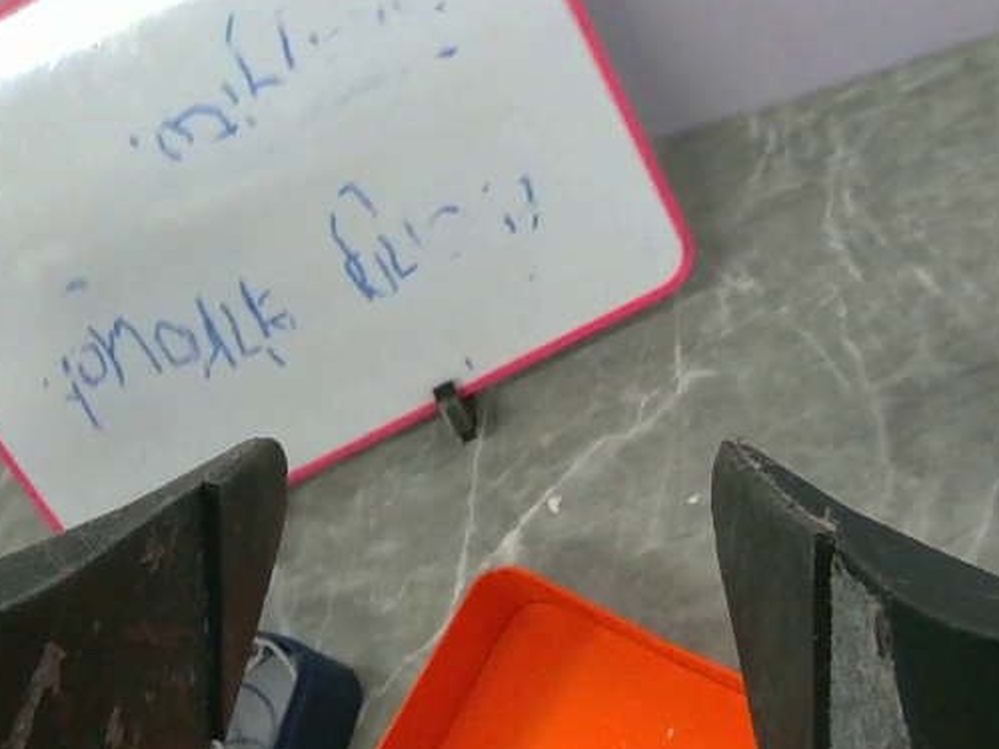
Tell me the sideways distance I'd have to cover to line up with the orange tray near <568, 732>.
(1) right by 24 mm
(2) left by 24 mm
1
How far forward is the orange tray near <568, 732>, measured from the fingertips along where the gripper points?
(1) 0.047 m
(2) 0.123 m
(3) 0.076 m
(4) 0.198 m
1
